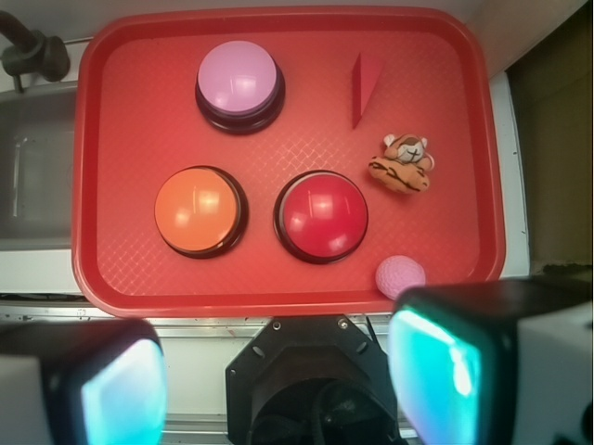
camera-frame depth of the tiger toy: 11 in
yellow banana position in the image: Yellow banana not found
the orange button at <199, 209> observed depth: 10 in
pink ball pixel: <400, 274>
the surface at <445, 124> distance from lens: 12 in
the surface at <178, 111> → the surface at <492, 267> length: 14 in
